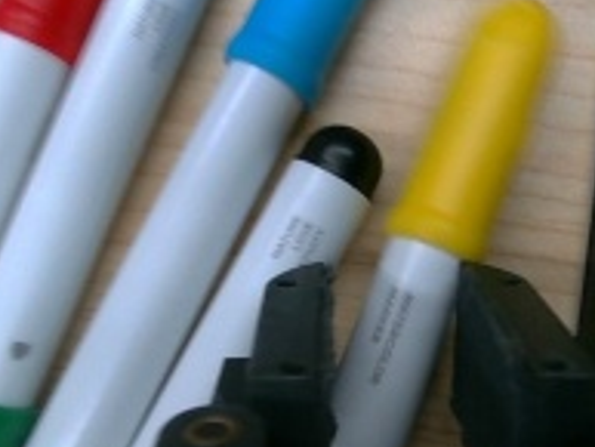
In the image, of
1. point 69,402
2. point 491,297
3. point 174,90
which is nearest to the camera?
point 491,297

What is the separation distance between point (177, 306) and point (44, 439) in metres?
0.030

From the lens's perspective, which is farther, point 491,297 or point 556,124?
point 556,124

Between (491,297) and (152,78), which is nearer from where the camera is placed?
(491,297)

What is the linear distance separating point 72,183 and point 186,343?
0.108 feet

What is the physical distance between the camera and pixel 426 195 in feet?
0.360

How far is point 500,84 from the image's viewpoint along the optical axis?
110 millimetres

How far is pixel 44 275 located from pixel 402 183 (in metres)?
0.064

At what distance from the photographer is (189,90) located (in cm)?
12.9

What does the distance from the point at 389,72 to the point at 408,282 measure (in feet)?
0.147

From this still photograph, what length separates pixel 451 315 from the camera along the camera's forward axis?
0.095 metres

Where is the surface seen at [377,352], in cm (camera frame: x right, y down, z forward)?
(1.1, 1.8, 9.4)

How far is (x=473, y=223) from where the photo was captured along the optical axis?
109 mm

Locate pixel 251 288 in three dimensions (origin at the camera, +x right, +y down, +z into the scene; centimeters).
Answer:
(-0.7, 1.1, 10.9)

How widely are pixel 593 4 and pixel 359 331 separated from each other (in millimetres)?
78

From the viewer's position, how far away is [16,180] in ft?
0.392

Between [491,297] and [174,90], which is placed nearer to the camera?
[491,297]

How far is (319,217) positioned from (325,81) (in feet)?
0.099

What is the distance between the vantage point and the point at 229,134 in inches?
4.42

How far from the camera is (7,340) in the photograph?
0.110 m

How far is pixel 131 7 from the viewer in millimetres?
116

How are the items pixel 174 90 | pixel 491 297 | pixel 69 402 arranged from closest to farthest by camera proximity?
pixel 491 297 → pixel 69 402 → pixel 174 90

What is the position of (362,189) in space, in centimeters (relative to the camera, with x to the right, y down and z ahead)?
(1.1, -0.6, 11.4)
